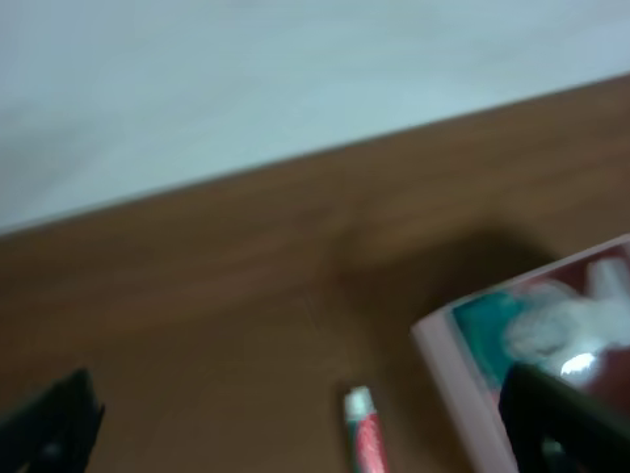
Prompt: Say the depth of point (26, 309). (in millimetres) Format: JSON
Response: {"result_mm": 436}

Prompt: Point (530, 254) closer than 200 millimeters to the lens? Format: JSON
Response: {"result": false}

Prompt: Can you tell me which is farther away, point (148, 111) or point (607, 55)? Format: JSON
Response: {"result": "point (607, 55)"}

